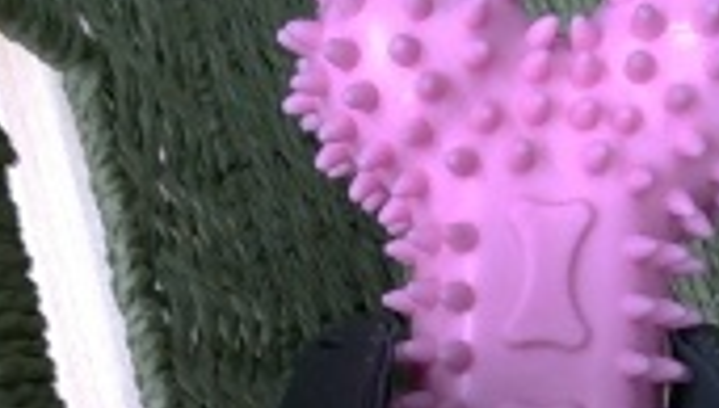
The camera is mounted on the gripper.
Along the camera's viewing axis, the pink spiked dog-bone chew toy seen at <540, 304> is 3.1 inches out.
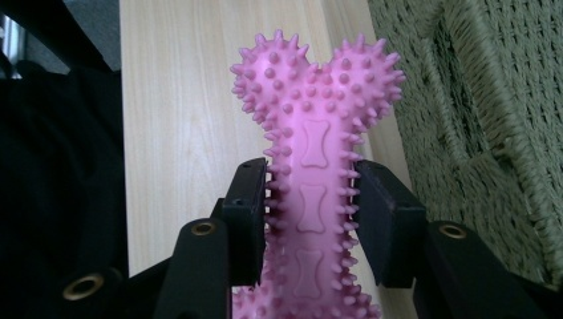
Along the camera's viewing axis, the pink toy bone seen at <312, 180> is 3.2 inches out.
